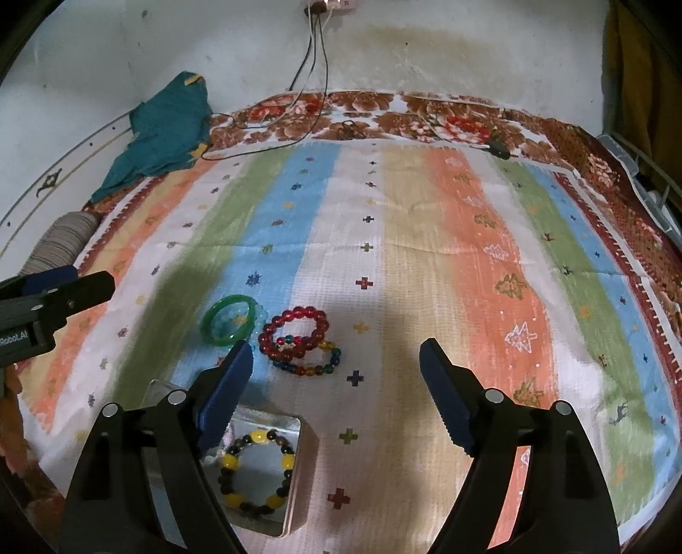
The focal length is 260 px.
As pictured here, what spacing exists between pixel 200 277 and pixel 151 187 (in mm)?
508

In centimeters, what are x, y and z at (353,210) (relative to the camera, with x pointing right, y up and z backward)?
(2.1, 10.7, -40.5)

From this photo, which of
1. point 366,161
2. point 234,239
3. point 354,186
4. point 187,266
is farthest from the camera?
point 366,161

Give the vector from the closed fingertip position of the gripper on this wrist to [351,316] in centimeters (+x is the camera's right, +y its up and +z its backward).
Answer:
(1.1, -0.4, -15.0)

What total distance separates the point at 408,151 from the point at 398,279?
402mm

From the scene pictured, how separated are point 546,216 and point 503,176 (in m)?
0.146

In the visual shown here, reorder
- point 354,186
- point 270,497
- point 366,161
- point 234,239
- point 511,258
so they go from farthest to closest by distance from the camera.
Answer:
point 366,161, point 354,186, point 234,239, point 511,258, point 270,497

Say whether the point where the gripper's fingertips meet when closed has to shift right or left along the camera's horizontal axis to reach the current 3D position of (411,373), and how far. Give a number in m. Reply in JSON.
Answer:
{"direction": "right", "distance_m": 0.066}

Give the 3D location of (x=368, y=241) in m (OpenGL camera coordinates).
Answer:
(0.039, 0.050, -0.353)

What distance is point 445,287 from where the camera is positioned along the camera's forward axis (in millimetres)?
293

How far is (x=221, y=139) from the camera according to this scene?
0.727 m

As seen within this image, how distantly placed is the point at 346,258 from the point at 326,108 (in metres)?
0.698

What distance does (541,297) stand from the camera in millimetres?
271

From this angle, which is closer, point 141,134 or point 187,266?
point 187,266

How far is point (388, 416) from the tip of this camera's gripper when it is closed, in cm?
12.1

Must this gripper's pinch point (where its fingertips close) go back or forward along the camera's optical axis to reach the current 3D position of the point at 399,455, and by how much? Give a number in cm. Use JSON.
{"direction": "forward", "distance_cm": 5.0}

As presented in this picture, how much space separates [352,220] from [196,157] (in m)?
0.614

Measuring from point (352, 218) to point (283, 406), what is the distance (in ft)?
0.916

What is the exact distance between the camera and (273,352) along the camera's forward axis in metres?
0.259

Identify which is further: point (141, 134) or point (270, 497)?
point (141, 134)

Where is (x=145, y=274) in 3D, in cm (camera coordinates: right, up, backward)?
(-32.3, 0.6, -34.7)

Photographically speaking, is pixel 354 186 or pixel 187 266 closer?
pixel 187 266

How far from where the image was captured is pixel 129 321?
28.5 centimetres

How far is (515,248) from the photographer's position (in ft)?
1.084

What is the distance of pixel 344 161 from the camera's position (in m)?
0.533

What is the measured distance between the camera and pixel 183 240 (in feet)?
1.300

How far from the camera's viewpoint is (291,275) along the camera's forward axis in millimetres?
325
